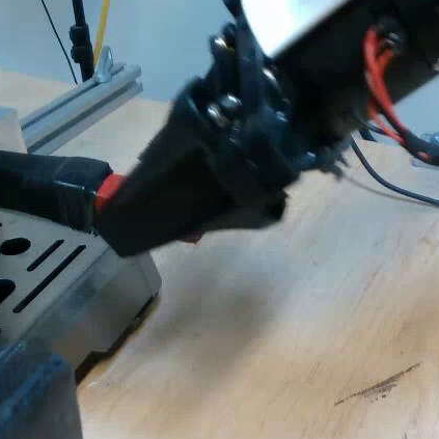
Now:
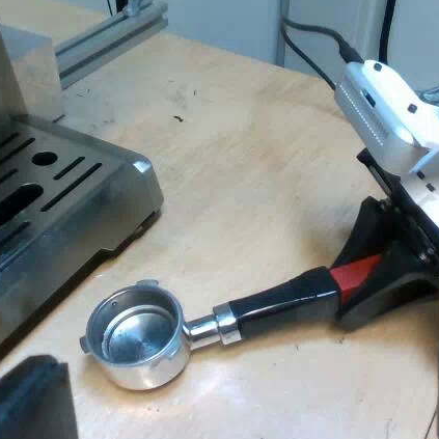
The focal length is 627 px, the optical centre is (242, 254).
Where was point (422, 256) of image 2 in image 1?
moved
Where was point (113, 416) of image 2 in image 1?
out of view
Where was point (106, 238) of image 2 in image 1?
[97, 336]
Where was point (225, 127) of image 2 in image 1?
hidden
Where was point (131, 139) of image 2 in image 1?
hidden
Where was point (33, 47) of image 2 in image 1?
out of view
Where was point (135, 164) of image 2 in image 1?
hidden
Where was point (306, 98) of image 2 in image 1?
hidden
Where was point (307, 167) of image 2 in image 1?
[320, 227]
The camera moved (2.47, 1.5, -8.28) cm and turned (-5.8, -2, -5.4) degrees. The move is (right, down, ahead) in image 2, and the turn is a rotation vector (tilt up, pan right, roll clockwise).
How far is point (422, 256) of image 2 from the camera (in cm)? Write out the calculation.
In image 1: it moved, so can't triangulate
Depth ≈ 36.3 cm
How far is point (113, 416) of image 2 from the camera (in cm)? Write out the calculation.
In image 1: out of view, so can't triangulate
Depth ≈ 38.3 cm
